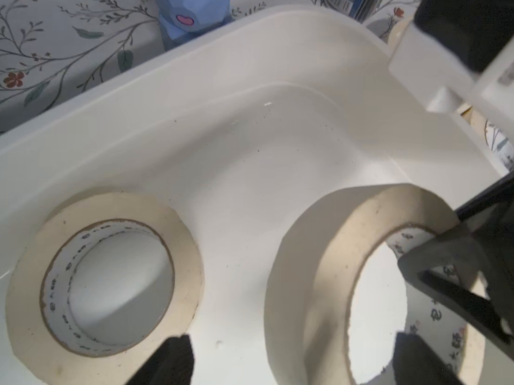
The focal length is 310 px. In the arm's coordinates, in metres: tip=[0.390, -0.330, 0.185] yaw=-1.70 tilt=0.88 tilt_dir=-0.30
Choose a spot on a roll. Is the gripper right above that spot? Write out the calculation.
Roll: pixel (78, 364)
Going straight down, the gripper lands at: (278, 343)
Offset right in the picture ≈ -0.106 m
Offset up in the picture ≈ -0.017 m
Picture right, in the arm's axes = (cos(yaw), sin(yaw)) = (cos(-1.70), sin(-1.70)) = (-0.129, -0.992)
Picture up, in the arm's axes = (-sin(yaw), cos(yaw)) = (0.992, -0.129)
Move = offset right · picture right + offset up · picture up = -0.106 · (-0.129, -0.992) + (-0.017) · (0.992, -0.129) = (-0.003, 0.107) m
Goal = tip + move = (0.390, -0.330) + (-0.003, 0.107) = (0.387, -0.223) m
Distance to move = √((-0.003)² + 0.107²) = 0.107 m
Lined up (within 0.02 m)? 0.107 ≥ 0.02, so no
